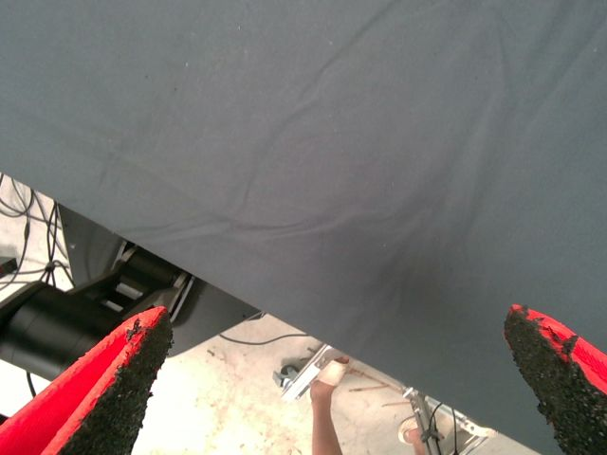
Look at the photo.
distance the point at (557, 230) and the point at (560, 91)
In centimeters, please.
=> 11.7cm
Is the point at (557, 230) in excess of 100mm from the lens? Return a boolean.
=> true
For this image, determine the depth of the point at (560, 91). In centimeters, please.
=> 28.0cm
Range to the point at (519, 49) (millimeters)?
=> 272mm
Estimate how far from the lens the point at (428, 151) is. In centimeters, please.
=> 30.0cm
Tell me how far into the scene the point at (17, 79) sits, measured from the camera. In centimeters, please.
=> 28.9cm
